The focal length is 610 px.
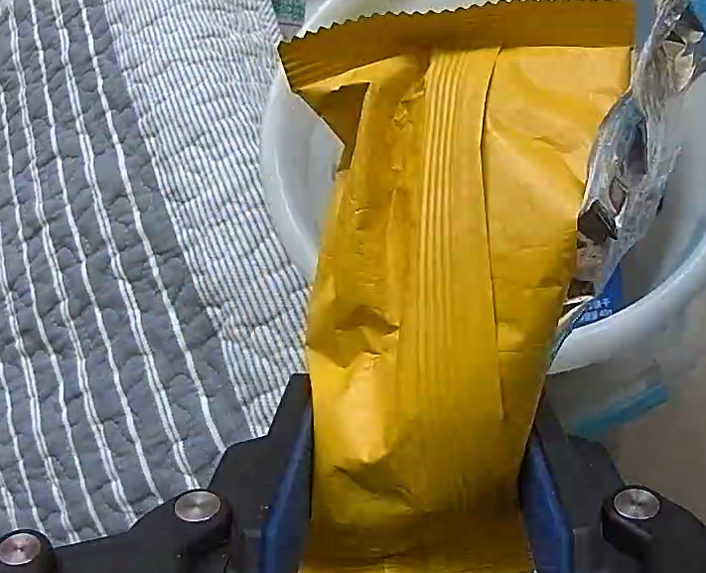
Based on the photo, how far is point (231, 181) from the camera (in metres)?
0.278

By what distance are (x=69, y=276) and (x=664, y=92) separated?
0.294 metres

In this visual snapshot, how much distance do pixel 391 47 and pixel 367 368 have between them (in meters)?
0.056

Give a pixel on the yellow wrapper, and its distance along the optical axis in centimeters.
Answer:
(429, 252), 9.4 centimeters

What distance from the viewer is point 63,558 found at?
73 millimetres

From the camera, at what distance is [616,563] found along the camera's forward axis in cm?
6.8

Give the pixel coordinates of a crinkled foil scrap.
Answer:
[662, 123]

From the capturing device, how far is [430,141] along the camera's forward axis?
0.097m

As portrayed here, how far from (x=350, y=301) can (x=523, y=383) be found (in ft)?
0.101

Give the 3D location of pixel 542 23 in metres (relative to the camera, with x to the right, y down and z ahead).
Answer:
(0.032, -0.045, 0.095)

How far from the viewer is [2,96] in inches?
14.23

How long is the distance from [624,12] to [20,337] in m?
0.330

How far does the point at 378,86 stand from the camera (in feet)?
0.326

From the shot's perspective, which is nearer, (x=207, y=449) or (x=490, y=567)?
(x=490, y=567)

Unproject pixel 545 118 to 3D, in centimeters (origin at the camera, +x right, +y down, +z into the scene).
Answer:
(3.1, -2.7, 9.2)

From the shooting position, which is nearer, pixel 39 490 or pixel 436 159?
pixel 436 159

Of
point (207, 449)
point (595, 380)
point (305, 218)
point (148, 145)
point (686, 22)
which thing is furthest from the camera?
point (595, 380)

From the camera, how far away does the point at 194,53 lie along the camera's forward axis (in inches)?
12.19

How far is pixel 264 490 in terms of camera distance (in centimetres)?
8.3
